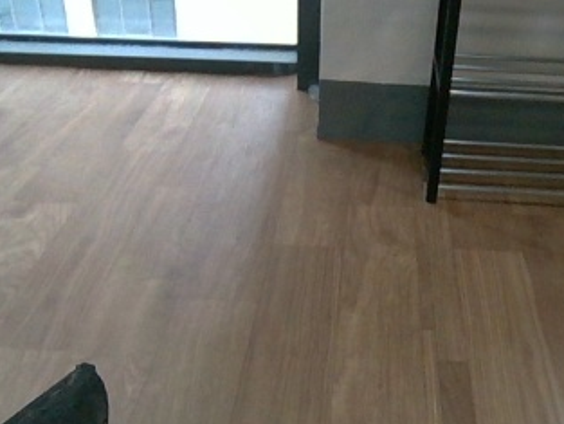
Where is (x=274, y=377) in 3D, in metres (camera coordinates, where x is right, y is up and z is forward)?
(-0.008, -0.189, 0.817)

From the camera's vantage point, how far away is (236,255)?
3.415 ft

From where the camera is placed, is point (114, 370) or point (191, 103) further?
point (191, 103)

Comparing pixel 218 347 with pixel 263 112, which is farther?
pixel 263 112

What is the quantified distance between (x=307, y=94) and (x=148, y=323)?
2.720ft

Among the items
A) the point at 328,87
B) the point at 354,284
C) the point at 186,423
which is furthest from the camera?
the point at 328,87

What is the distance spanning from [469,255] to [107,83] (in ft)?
3.314

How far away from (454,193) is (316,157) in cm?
27.2

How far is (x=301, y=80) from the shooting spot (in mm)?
1680

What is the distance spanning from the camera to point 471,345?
2.787ft

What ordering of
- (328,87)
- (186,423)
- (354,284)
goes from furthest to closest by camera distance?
(328,87) → (354,284) → (186,423)

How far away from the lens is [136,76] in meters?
1.724

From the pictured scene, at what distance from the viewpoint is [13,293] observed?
3.202 feet

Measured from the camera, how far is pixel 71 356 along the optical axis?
0.859 meters

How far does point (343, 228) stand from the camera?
1.100m

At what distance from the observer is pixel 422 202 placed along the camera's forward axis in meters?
1.167

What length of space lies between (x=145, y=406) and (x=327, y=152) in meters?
0.688

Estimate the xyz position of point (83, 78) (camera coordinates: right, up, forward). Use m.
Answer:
(-0.463, 0.312, 1.729)

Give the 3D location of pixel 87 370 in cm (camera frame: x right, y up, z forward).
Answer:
(-2.6, -2.1, 9.6)

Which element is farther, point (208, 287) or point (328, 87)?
point (328, 87)

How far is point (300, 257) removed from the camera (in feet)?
3.400

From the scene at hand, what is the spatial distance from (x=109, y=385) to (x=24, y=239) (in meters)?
0.375

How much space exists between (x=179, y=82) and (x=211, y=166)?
46.4 cm
